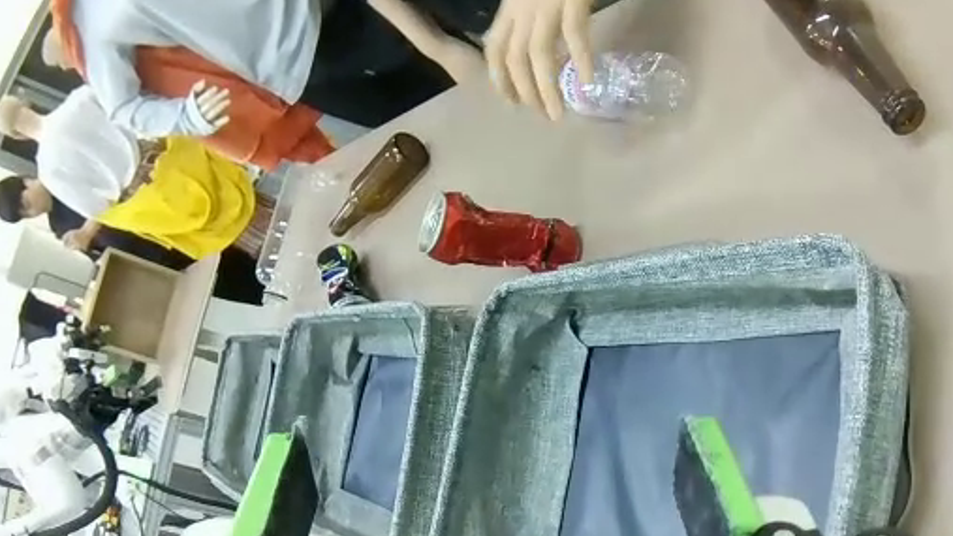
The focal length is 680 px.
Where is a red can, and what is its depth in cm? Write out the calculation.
Position in the image: (459, 234)
Edge pixels: (422, 220), (577, 259)
Apparent span = sqrt((577 - 422)^2 + (259 - 220)^2) = 160 px
True span: about 13.1 cm
Depth = focal length * true span / apparent span = 680 * 13.1 / 160 = 55.7 cm
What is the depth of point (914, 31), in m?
0.355
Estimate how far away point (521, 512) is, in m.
0.481
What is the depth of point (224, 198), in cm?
243.0
